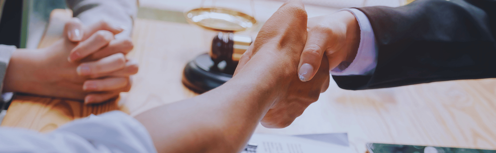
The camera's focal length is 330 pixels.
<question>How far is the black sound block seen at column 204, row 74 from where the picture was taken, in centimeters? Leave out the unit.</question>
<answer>46.5</answer>
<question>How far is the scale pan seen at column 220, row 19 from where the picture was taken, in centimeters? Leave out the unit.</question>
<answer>60.3</answer>
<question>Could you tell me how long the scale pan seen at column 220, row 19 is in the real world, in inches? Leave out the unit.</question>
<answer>5.2</answer>
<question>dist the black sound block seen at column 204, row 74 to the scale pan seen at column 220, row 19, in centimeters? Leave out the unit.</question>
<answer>17.3</answer>
